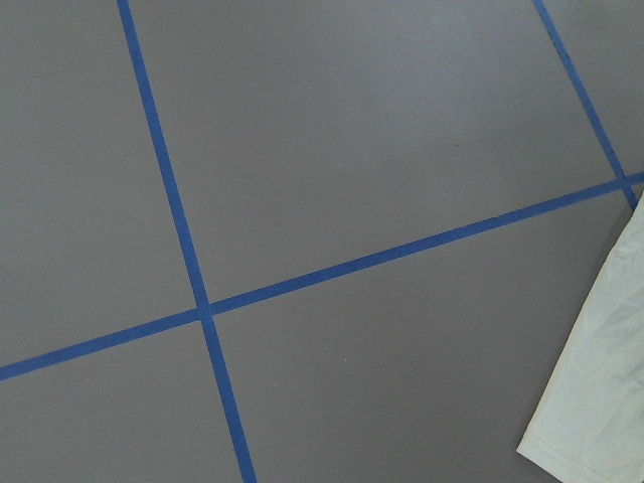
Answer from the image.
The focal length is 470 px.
Where along the depth axis is point x=503, y=141, counting from the camera?
(A) 9.5 inches (B) 17.3 inches
-> B
Is point x=40, y=411 in excess of 20 inches from the lens?
(A) Yes (B) No
-> B
How far into the scene is point x=438, y=85, counting from the camera?
(A) 82.8 inches (B) 17.6 inches (C) 49.4 inches (D) 29.4 inches
-> B
camera to point x=29, y=437 longer than camera to point x=367, y=29?
(A) Yes (B) No
-> B
For the log: distance between point x=29, y=437 and point x=438, y=85?
(A) 8.8 inches (B) 6.2 inches (C) 17.9 inches (D) 12.6 inches
-> C
